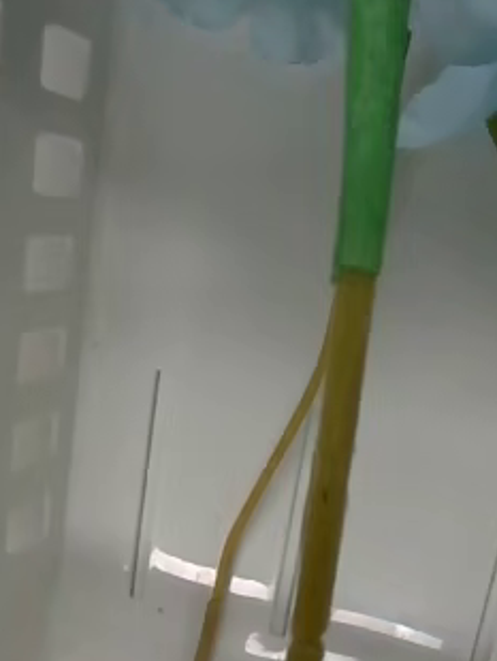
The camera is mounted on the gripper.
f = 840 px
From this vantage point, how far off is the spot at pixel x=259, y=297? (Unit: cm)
24.0 cm.
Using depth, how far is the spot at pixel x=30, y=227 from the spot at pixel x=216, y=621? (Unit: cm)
12.8 cm.
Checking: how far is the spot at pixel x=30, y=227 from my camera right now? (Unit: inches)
8.7 in.
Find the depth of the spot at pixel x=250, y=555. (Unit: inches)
9.7 in.
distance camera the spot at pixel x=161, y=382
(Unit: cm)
24.9 cm.
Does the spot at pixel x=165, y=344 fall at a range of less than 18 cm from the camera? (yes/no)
No.
